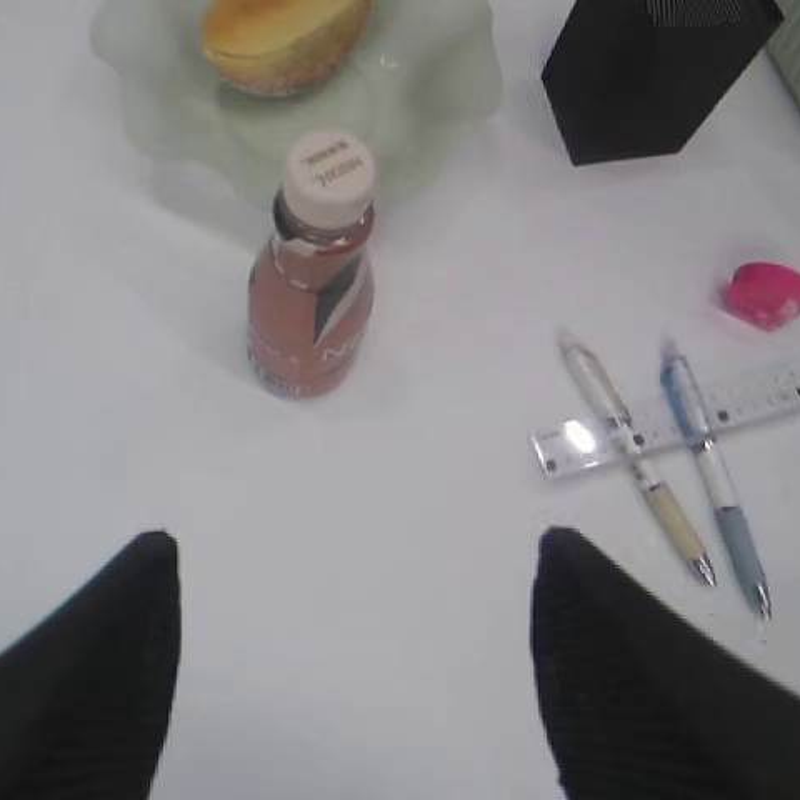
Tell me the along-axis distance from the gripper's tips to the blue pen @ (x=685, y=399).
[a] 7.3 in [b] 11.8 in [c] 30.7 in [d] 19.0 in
b
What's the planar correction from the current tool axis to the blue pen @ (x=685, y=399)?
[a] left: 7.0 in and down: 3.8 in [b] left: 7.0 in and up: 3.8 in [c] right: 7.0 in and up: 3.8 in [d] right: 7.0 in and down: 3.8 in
d
